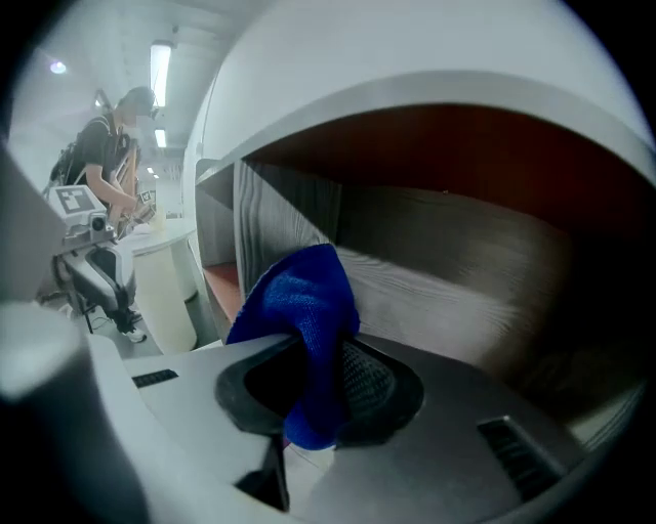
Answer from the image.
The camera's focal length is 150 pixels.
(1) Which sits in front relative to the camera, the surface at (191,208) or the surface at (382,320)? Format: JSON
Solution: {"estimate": "surface at (382,320)"}
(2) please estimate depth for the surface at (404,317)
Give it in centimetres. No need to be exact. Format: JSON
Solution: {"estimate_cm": 17}
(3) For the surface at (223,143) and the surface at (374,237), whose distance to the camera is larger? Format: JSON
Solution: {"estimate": "surface at (223,143)"}
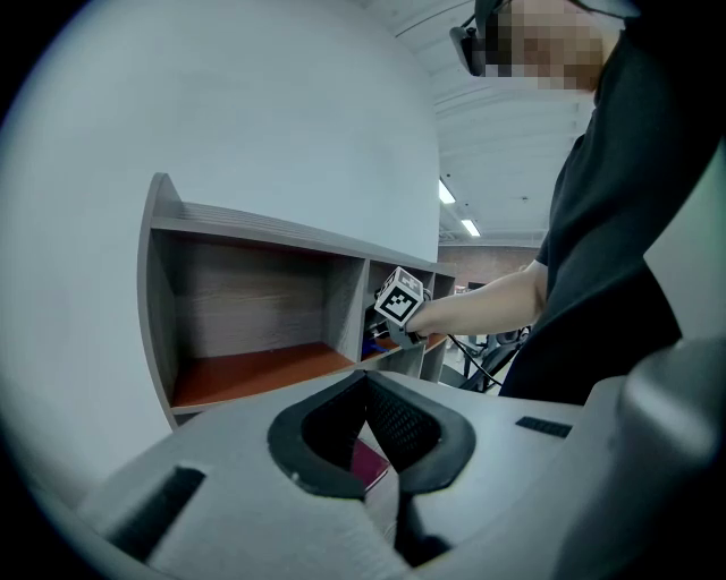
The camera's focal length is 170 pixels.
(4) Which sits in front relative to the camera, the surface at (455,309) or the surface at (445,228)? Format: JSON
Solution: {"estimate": "surface at (455,309)"}
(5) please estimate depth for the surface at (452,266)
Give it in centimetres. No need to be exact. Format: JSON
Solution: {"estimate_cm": 71}
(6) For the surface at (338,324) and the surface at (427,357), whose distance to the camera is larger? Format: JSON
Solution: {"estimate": "surface at (427,357)"}
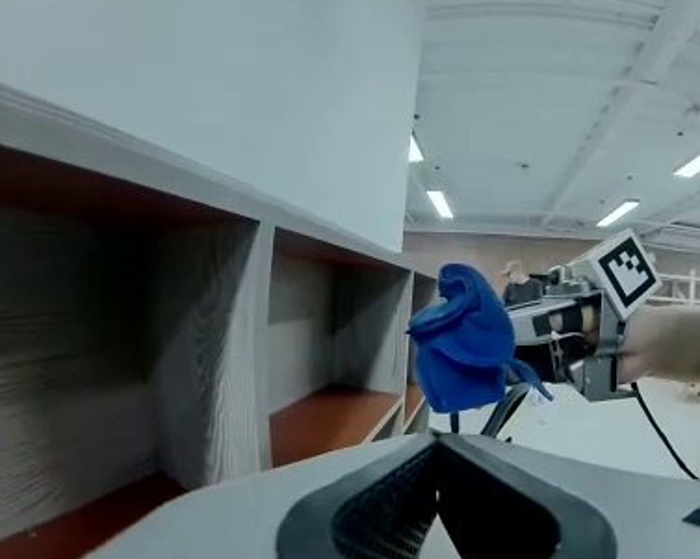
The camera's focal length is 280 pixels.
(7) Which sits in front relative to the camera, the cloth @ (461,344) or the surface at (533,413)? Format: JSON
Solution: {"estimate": "cloth @ (461,344)"}
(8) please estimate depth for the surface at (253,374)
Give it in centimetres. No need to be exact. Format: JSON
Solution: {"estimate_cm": 16}
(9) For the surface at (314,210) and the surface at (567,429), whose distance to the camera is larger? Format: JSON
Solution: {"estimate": "surface at (567,429)"}
